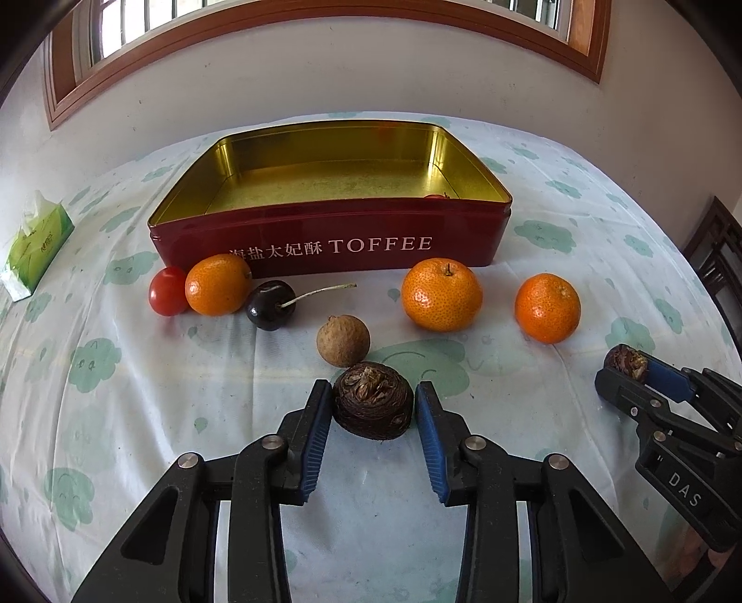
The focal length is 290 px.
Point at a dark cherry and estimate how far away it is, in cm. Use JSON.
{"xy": [270, 305], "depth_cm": 13.6}
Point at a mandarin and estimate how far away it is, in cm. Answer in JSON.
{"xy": [217, 285], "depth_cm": 13.2}
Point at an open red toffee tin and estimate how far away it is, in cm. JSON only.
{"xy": [334, 232], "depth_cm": 15.0}
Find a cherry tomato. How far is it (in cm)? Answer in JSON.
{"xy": [167, 291], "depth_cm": 13.5}
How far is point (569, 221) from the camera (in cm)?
24.2
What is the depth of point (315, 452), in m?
0.083
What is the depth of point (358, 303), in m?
0.162
